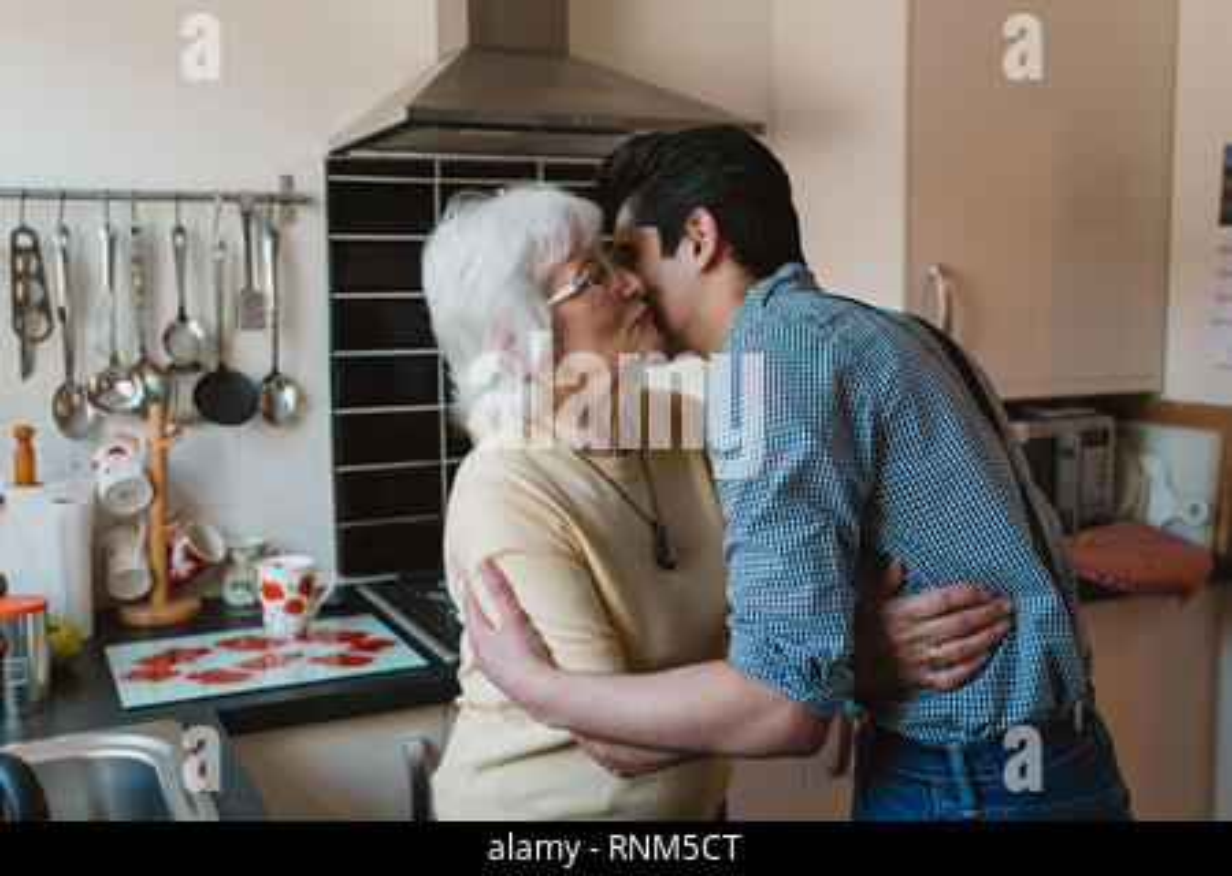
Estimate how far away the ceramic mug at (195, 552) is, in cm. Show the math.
Endpoints: (193, 518), (193, 581)
Physical size ~ 10.5 cm
Apparent size = 581 - 518 = 63 px
Focal length ~ 1250 px
Depth = focal length * physical size / apparent size = 1250 * 10.5 / 63 = 208.3 cm
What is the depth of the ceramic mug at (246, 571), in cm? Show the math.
Endpoints: (253, 537), (236, 608)
Physical size ~ 12.4 cm
Apparent size = sqrt((253 - 236)**2 + (608 - 537)**2) = 73 px
Depth = focal length * physical size / apparent size = 1250 * 12.4 / 73 = 212.3 cm
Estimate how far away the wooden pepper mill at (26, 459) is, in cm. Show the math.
Endpoints: (23, 424), (26, 487)
Physical size ~ 9.9 cm
Apparent size = sqrt((26 - 23)**2 + (487 - 424)**2) = 63 px
Depth = focal length * physical size / apparent size = 1250 * 9.9 / 63 = 196.4 cm
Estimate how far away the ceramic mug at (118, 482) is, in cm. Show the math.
Endpoints: (121, 437), (121, 518)
Physical size ~ 13.1 cm
Apparent size = 518 - 437 = 81 px
Depth = focal length * physical size / apparent size = 1250 * 13.1 / 81 = 202.2 cm
